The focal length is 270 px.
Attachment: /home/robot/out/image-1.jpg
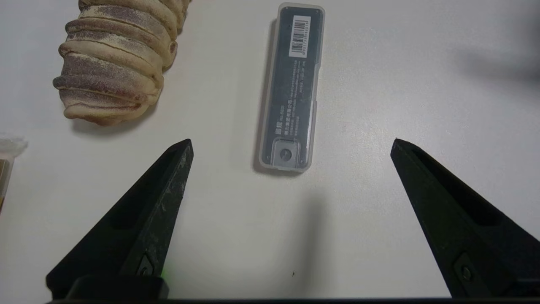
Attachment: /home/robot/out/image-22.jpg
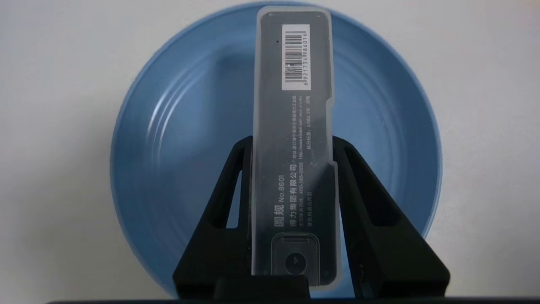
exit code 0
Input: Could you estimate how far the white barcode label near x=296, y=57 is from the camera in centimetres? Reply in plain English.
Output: Its depth is about 11.6 centimeters.
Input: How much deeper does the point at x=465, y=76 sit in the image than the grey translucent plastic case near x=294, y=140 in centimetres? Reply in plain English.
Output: by 7.8 centimeters
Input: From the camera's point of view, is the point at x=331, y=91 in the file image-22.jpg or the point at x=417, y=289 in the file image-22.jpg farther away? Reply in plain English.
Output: The point at x=331, y=91 in the file image-22.jpg is deeper.
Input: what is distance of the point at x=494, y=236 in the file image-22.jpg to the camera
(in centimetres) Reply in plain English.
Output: Somewhere near 17.1 centimeters.
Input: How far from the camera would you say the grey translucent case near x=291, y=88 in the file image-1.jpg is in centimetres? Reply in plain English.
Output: Depth: 18.9 centimeters.
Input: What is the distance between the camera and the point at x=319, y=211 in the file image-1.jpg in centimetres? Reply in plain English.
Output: 18.7 centimeters.
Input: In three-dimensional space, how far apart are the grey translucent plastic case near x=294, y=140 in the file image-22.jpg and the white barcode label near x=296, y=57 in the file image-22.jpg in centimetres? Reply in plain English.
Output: Just about 3.6 centimeters.
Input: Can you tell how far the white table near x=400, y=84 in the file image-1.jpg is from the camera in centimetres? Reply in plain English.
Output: It's about 20.3 centimeters away.
